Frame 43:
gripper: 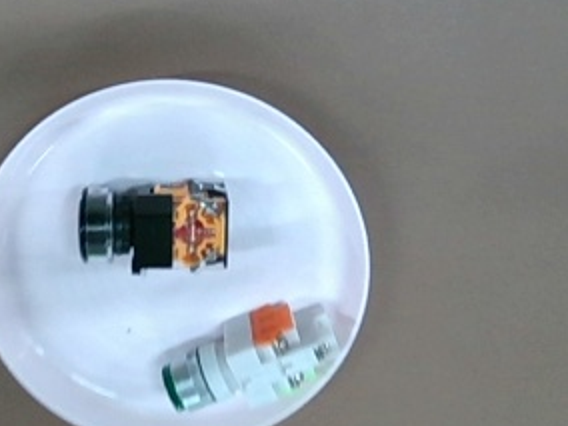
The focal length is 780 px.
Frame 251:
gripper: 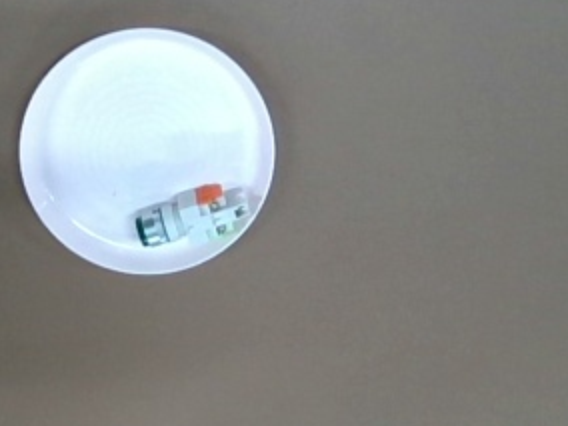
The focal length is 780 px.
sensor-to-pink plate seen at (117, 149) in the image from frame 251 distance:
22.1 inches.
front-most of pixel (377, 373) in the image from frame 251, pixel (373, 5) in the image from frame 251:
Pixel (373, 5) in the image from frame 251.
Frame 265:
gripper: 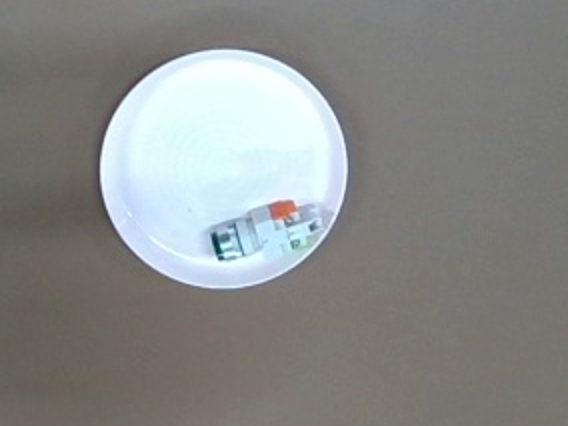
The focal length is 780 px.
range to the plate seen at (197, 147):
23.0 inches.
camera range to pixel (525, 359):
26.6 inches.
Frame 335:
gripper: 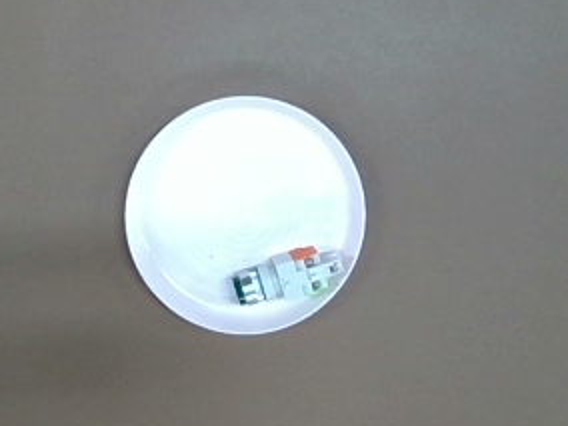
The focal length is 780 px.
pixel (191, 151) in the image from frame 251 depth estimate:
22.5 inches.
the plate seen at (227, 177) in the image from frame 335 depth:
23.9 inches.
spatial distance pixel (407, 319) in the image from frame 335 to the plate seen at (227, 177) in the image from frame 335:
7.3 inches.
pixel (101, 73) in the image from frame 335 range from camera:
23.3 inches.
